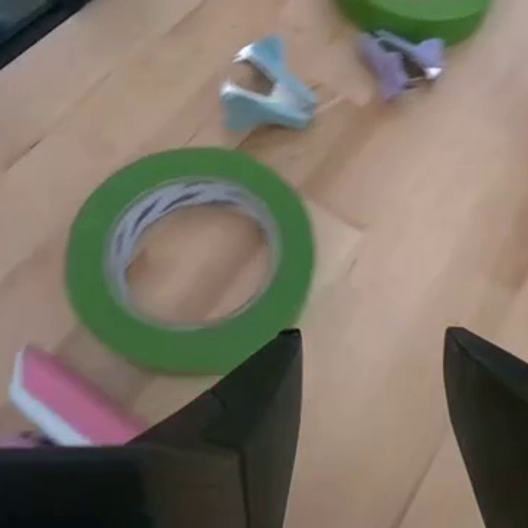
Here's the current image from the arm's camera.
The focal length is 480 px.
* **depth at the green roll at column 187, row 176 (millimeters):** 249
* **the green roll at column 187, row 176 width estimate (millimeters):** 118
